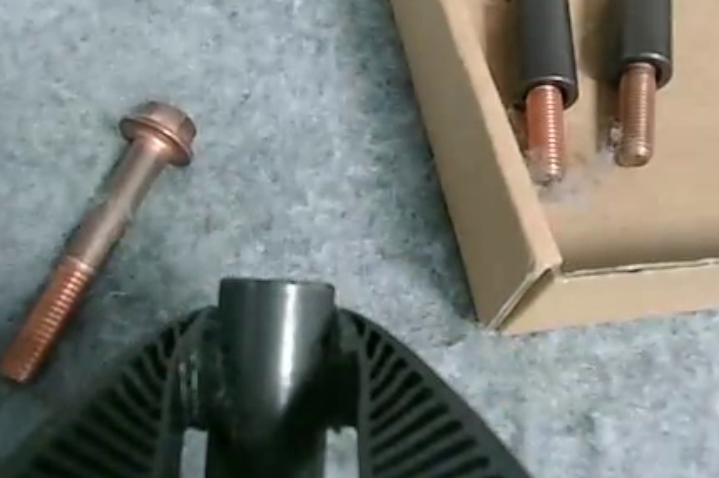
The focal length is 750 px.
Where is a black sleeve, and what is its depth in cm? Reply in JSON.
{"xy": [258, 425], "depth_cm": 10.9}
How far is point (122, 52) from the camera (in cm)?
21.2
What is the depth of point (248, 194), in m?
0.19
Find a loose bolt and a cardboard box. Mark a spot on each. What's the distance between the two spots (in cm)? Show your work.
Loose bolt: at (97, 239), depth ≈ 17.6 cm
Cardboard box: at (437, 84), depth ≈ 19.3 cm
Gap across the image ≈ 9.1 cm
Depth gap = 19.3 − 17.6 = 1.7 cm
Straight-line distance = √(gap across the image² + depth gap²) = √(9.1² + 1.7²) = 9.3 cm
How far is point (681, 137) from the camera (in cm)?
21.6
